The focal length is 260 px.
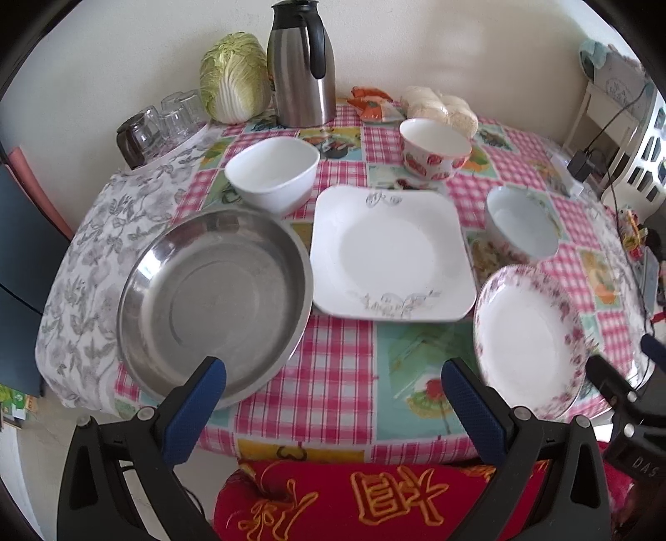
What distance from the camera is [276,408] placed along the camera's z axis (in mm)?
206

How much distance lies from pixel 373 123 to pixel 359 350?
1.402ft

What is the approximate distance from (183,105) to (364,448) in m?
0.68

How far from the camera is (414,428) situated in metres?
0.19

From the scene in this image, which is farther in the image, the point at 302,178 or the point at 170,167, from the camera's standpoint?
the point at 170,167

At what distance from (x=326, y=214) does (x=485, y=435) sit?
0.856 feet

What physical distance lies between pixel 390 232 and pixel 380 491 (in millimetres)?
257

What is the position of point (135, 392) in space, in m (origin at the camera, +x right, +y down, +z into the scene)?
(-0.224, 0.121, 0.208)

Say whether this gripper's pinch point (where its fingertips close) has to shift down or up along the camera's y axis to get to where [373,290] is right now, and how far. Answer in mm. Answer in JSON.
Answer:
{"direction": "up", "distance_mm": 30}

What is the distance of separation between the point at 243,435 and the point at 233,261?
0.19 m

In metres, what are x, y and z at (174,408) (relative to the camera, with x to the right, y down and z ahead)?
(-0.052, 0.041, 0.066)

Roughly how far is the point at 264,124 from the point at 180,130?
19.5 cm

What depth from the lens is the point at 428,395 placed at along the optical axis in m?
0.21

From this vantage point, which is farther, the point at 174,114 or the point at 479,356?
the point at 174,114

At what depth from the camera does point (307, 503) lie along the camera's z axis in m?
0.11

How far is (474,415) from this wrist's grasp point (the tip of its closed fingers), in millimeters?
78

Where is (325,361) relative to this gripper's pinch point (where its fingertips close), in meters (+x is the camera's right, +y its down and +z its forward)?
(-0.006, 0.034, 0.098)

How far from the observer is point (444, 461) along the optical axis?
0.18 metres

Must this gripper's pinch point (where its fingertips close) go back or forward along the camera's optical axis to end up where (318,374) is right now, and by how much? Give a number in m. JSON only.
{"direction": "forward", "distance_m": 0.092}

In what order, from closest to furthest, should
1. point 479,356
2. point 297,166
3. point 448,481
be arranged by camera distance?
point 448,481 → point 479,356 → point 297,166

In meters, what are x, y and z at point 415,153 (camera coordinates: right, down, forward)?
(0.113, -0.180, 0.301)

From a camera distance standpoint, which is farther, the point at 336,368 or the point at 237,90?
the point at 237,90

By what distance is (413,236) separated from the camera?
0.936 feet

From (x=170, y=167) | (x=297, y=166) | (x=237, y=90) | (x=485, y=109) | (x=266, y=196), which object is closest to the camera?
(x=266, y=196)

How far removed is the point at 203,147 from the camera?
0.42 metres

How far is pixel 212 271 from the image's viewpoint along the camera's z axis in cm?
28.0

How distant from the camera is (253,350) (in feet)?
0.77
